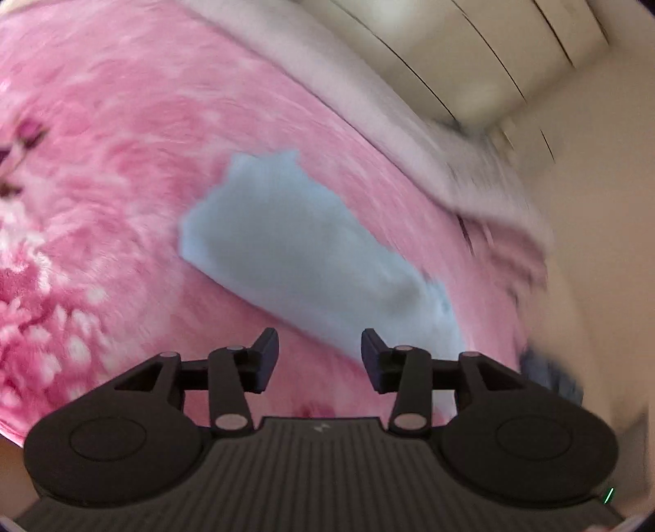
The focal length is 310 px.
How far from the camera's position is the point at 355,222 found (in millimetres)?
434

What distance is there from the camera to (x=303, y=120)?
566 mm

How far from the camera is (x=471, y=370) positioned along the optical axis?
0.269 ft

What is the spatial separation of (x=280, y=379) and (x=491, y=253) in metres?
0.940

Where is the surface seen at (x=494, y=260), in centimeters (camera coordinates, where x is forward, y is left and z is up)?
(96.0, -60.1, 1.9)

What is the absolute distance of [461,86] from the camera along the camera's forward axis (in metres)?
1.678

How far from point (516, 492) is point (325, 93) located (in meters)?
0.788

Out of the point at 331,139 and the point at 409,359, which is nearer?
the point at 409,359

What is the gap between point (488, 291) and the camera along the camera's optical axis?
88.0 cm

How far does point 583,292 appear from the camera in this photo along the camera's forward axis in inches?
39.96

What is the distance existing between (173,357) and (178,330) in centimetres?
12.4

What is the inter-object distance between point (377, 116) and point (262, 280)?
0.629m

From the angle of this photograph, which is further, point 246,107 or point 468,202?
point 468,202

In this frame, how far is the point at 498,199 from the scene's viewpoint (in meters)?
0.889

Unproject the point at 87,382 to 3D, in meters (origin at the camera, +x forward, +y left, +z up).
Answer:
(0.136, 0.141, -0.070)

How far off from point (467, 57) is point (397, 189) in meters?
1.617

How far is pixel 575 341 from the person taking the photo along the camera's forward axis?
0.852 m

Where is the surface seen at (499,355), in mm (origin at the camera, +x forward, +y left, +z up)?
(680, -458, -233)

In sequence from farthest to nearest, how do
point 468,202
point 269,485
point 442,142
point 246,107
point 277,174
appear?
point 442,142, point 468,202, point 246,107, point 277,174, point 269,485

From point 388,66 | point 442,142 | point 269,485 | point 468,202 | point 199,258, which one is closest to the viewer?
point 269,485

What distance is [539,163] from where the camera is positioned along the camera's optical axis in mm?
1459

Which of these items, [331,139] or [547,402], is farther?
[331,139]

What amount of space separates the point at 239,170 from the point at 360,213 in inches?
10.06
